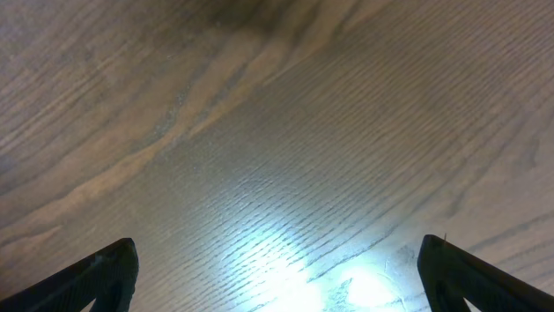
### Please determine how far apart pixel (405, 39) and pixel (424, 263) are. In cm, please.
I'd say 19.0 cm.

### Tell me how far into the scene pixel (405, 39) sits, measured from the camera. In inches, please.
8.8 in, roughly.

